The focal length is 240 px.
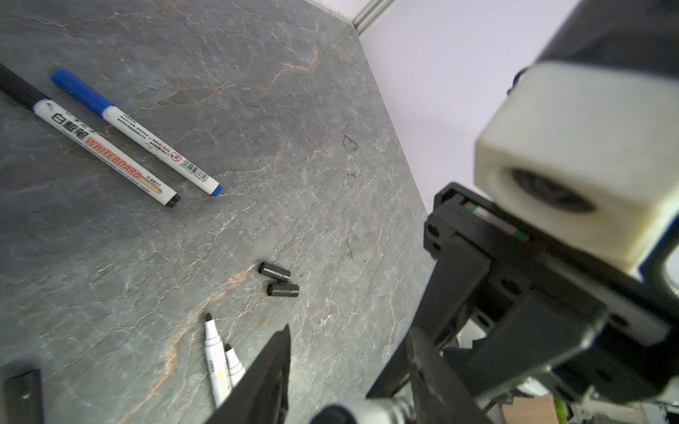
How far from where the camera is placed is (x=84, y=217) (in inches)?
7.01

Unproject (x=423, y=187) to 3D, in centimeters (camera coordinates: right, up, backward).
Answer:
(23.1, 5.7, -69.2)

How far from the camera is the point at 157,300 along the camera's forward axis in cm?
19.6

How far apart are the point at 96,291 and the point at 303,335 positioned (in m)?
0.192

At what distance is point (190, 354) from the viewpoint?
0.202 meters

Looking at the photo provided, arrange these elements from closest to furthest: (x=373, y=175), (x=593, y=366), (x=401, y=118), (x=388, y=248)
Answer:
(x=593, y=366)
(x=388, y=248)
(x=373, y=175)
(x=401, y=118)

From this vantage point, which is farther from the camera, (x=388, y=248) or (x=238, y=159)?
(x=388, y=248)

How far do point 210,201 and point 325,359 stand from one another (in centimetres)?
22.1

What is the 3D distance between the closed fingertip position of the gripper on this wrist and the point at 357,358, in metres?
0.281

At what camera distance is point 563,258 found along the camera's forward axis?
9.6 centimetres

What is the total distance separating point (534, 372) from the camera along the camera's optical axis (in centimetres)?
8.1

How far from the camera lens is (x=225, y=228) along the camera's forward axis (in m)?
0.250

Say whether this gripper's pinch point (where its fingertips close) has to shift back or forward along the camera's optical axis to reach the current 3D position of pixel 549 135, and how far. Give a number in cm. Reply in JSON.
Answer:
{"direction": "back", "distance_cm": 5.0}

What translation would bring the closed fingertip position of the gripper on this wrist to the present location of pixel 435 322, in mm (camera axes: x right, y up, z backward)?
(39, 7, -5)

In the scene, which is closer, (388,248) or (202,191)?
(202,191)

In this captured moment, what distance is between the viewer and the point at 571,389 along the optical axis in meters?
0.105

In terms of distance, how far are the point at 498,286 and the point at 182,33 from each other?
0.377 metres

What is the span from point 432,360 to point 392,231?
1.395 feet

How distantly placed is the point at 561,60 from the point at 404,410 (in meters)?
0.109

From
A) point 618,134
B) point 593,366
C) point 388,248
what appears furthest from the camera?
point 388,248

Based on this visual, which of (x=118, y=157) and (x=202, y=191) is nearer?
(x=118, y=157)

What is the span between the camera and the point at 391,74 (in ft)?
2.199

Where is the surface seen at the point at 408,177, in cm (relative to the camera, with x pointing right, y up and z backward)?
(16.7, 7.6, -62.4)

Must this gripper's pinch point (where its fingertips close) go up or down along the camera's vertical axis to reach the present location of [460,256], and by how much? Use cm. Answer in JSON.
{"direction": "up", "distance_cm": 3.1}

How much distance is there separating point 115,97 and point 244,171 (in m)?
0.123

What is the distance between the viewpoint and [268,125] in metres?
0.331

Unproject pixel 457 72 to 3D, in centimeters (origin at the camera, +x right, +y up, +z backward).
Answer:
(28.1, 31.6, -59.4)
